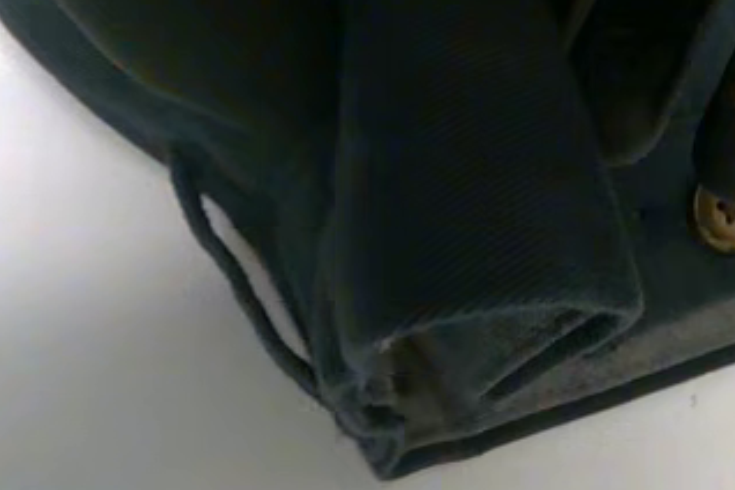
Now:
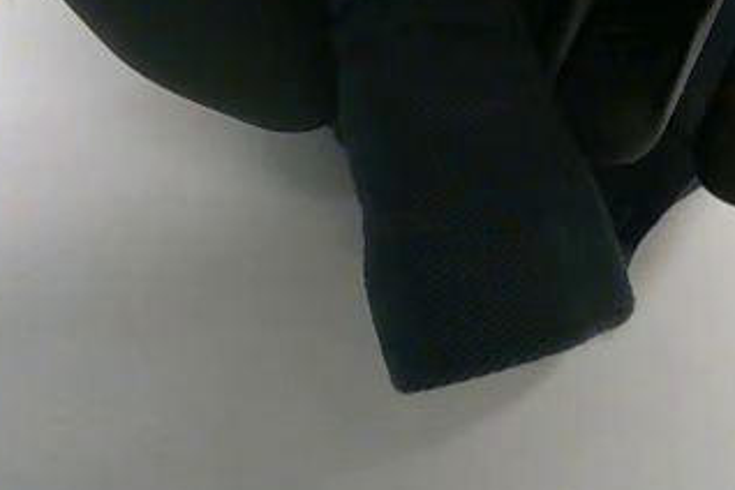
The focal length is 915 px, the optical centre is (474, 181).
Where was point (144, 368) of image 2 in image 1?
[10, 403]
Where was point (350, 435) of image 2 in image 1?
[186, 463]
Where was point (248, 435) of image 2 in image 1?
[96, 462]
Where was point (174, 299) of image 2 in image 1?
[40, 343]
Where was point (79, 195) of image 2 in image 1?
out of view
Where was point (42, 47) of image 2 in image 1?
out of view
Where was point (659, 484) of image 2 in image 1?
out of view
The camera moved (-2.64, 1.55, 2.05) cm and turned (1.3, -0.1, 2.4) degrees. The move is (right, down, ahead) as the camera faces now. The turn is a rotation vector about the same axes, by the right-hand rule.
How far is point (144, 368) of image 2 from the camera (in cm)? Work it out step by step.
In image 1: (10, 403)
Lens distortion: small
Without the rotation = (10, 403) rotated by (-1.3, 0.1, -2.4) degrees = (19, 444)
Disparity in x = 19 − 144 = -125 px
Pixels from centre = 19 − 474 = -455 px
Depth = (focal length × move right − pixels from centre × move ahead) ÷ disparity = (915 × (-2.64) − (-455) × 2.05) ÷ (-125) = (-2415.6 − (-932.75)) ÷ (-125) = -1482.85 ÷ (-125) = 11.9 cm
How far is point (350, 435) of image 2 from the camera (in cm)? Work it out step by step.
In image 1: (186, 463)
Lens distortion: small
Without the rotation = (186, 463) rotated by (-1.3, 0.1, -2.4) degrees = (198, 498)
Disparity in x = 198 − 350 = -152 px
Pixels from centre = 198 − 474 = -276 px
Depth = (focal length × move right − pixels from centre × move ahead) ÷ disparity = (915 × (-2.64) − (-276) × 2.05) ÷ (-152) = (-2415.6 − (-565.8)) ÷ (-152) = -1849.8 ÷ (-152) = 12.2 cm
